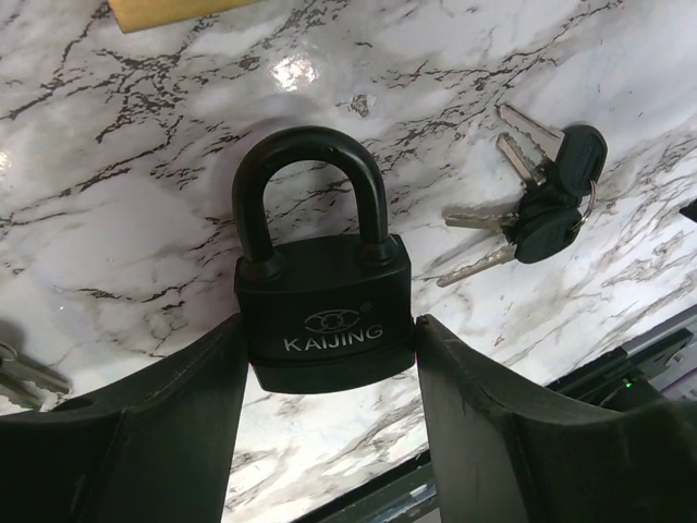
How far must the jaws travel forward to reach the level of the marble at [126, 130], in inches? 0.2 in
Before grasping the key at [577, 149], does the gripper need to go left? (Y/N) N
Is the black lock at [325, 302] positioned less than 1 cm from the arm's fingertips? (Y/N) N
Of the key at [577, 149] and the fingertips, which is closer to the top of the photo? The key at [577, 149]
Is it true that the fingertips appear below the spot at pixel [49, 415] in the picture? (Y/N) N
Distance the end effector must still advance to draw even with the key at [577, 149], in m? 0.056 m
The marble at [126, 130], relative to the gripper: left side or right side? Left
